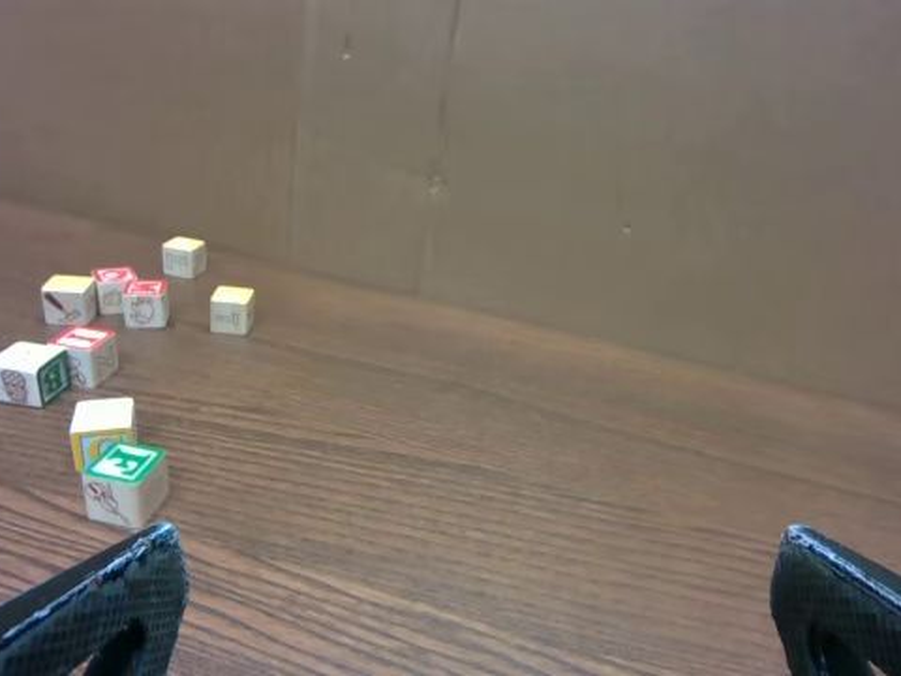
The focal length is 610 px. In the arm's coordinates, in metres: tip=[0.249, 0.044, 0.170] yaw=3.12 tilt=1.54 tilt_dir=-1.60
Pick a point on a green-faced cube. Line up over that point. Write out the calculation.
Green-faced cube: pixel (124, 479)
Spot straight below the gripper: below the picture
Offset right in the picture: about -0.154 m
Offset up in the picture: about 0.170 m
Picture right, in the arm's axes = (cos(yaw), sin(yaw)) = (cos(3.12), sin(3.12)) = (-1.000, 0.022)
Picture up, in the arm's axes = (-sin(yaw), cos(yaw)) = (-0.022, -1.000)
Move = offset right * picture right + offset up * picture up = -0.154 * (-1.000, 0.022) + 0.170 * (-0.022, -1.000) = (0.150, -0.173) m
New position = tip + move = (0.249, 0.044) + (0.150, -0.173) = (0.399, -0.129) m
Distance to move = sqrt(0.150^2 + (-0.173)^2) = 0.229 m
Lined up before moving (within 0.02 m)? 0.229 >= 0.02, so no
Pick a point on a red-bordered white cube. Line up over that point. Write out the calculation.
Red-bordered white cube: pixel (91, 344)
Spot straight below the gripper: below the picture
Offset right in the picture: about -0.237 m
Offset up in the picture: about 0.290 m
Picture right, in the arm's axes = (cos(yaw), sin(yaw)) = (cos(3.12), sin(3.12)) = (-1.000, 0.022)
Picture up, in the arm's axes = (-sin(yaw), cos(yaw)) = (-0.022, -1.000)
Move = offset right * picture right + offset up * picture up = -0.237 * (-1.000, 0.022) + 0.290 * (-0.022, -1.000) = (0.231, -0.295) m
New position = tip + move = (0.249, 0.044) + (0.231, -0.295) = (0.480, -0.251) m
Distance to move = sqrt(0.231^2 + (-0.295)^2) = 0.375 m
Lined up before moving (within 0.02 m)? 0.375 >= 0.02, so no
